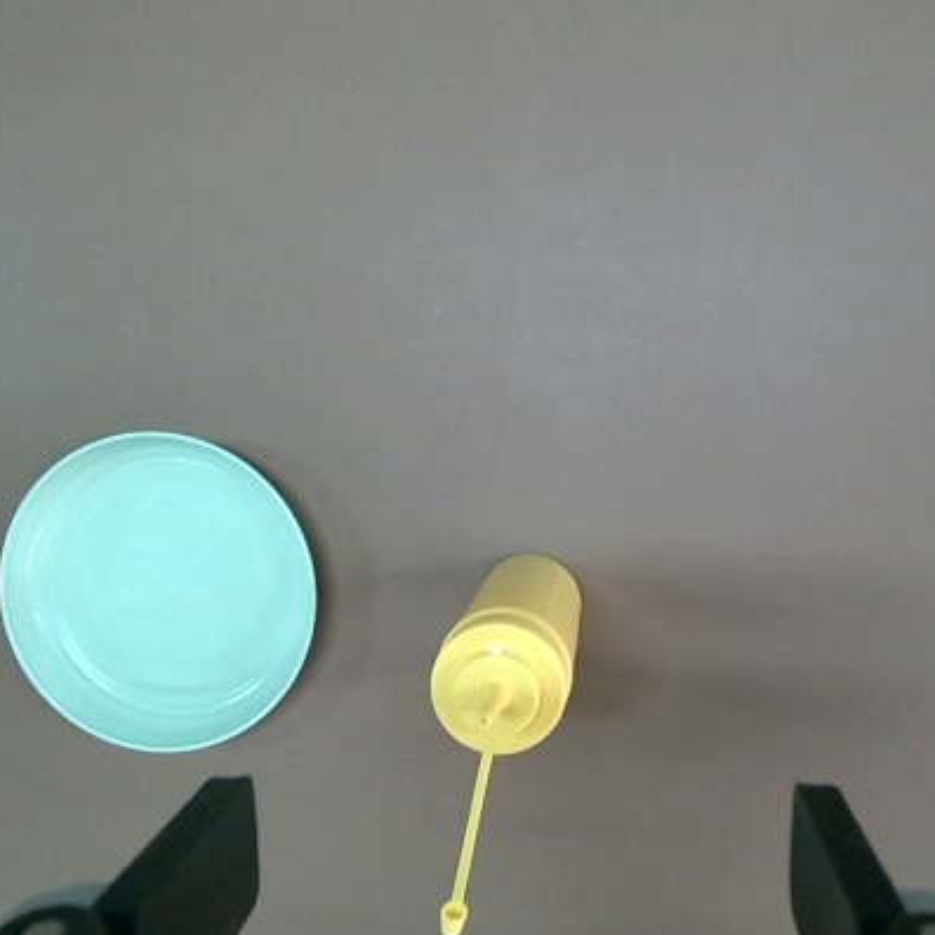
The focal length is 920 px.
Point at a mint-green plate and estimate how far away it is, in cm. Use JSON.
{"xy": [154, 559], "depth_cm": 57.1}
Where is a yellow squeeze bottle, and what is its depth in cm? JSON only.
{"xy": [500, 681], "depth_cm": 39.4}
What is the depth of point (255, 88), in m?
0.553
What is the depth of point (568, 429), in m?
0.557
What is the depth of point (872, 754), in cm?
56.1
